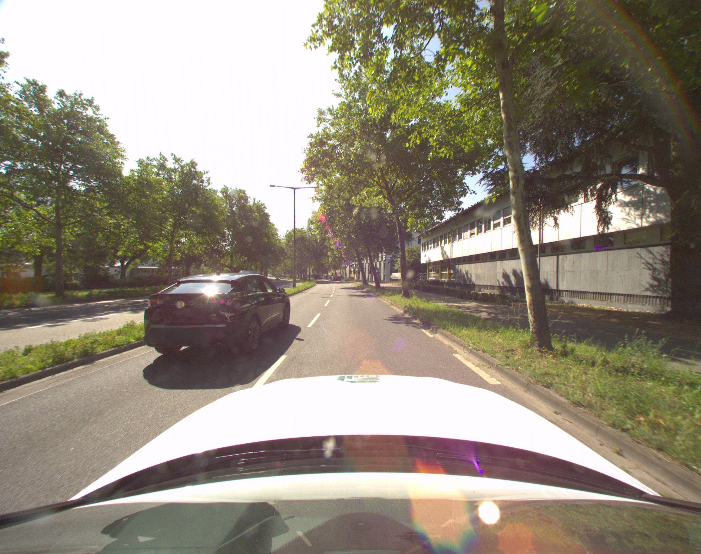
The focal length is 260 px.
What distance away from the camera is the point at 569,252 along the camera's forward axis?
16.1 metres

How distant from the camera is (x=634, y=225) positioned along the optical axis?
39.3 ft

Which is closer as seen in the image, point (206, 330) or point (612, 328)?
point (206, 330)

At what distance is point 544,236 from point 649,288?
6.45 m

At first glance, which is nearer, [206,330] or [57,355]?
[206,330]

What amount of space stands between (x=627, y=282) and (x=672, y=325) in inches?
239

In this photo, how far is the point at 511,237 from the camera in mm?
21045

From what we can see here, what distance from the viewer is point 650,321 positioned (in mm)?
8601

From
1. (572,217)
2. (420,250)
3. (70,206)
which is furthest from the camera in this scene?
(420,250)

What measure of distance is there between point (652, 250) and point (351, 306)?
13.9 metres

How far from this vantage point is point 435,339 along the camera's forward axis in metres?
6.55

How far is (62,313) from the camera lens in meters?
11.5

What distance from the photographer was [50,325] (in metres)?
8.49

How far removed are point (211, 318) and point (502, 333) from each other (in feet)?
20.2

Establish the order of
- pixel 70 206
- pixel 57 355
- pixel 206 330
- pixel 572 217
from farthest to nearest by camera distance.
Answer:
pixel 70 206 → pixel 572 217 → pixel 57 355 → pixel 206 330

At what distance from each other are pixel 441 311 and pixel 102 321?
1236cm

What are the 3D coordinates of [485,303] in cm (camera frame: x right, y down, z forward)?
(767, 161, 1547)

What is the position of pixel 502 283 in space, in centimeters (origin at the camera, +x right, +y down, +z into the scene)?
(1286, 71, 2292)

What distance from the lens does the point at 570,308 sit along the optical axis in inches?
482

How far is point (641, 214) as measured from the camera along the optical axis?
1172cm

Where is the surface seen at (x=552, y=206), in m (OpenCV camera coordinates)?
(8.35, -2.87, 11.12)

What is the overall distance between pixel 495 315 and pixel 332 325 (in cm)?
680

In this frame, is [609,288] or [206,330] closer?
[206,330]
